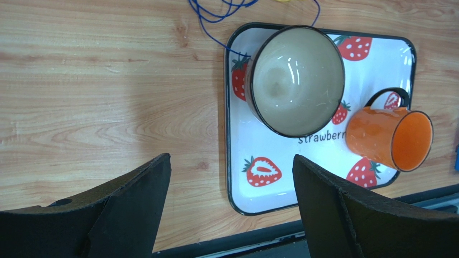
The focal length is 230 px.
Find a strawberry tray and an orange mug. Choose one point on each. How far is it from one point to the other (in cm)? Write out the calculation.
Strawberry tray: at (378, 55), depth ≈ 39.0 cm
Orange mug: at (389, 134), depth ≈ 31.8 cm
Difference in the image plane ≈ 13.7 cm
Depth difference = 39.0 - 31.8 = 7.2 cm
Straight-line distance = √(difference in the image plane² + depth difference²) = √(13.7² + 7.2²) = 15.5 cm
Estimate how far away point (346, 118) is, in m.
0.39
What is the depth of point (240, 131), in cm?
32.5
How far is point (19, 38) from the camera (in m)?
0.23
